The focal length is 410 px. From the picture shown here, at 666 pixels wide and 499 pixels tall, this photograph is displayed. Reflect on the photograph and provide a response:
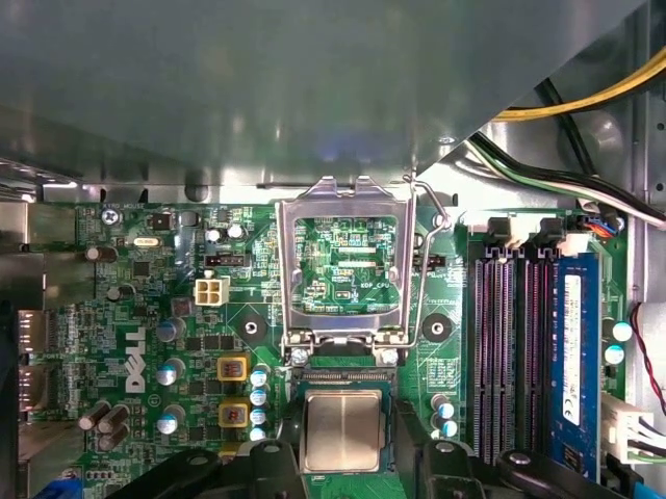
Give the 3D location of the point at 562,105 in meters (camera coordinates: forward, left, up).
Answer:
(0.131, -0.074, 0.048)

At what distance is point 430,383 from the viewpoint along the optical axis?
0.553 feet

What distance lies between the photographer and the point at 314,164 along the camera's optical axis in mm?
134

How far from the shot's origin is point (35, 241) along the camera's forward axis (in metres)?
0.140

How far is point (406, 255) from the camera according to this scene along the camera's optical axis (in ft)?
0.490

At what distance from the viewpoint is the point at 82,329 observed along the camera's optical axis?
164 millimetres

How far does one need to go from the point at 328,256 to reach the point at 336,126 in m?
0.081

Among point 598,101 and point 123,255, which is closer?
point 598,101

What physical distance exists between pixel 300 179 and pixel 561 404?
13.3 centimetres

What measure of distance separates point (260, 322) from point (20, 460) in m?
0.089

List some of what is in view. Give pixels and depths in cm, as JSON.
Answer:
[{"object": "socket", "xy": [343, 377], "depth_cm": 16.0}]

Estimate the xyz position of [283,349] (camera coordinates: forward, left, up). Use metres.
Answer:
(0.162, 0.020, -0.037)

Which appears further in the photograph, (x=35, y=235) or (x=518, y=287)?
(x=518, y=287)

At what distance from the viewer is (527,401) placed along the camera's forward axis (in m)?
0.164

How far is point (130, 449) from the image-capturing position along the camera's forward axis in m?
0.164

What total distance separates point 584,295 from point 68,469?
20.8 cm

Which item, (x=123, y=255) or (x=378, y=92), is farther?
(x=123, y=255)

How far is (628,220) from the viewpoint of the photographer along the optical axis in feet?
0.559
